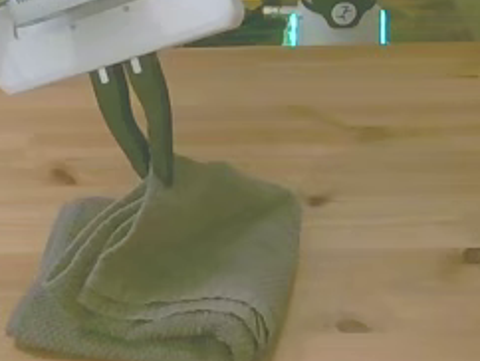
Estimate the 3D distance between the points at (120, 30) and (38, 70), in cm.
7.4
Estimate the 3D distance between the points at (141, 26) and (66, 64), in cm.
6.8
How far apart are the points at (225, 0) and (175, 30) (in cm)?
4.3
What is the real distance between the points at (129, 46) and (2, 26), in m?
0.104
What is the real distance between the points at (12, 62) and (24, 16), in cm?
3.6
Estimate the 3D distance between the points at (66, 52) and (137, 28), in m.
0.060
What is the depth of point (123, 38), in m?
0.571
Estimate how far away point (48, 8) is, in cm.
58.6
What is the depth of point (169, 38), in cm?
56.3
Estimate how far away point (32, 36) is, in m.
0.590
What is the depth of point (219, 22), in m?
0.552
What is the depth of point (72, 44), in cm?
58.2
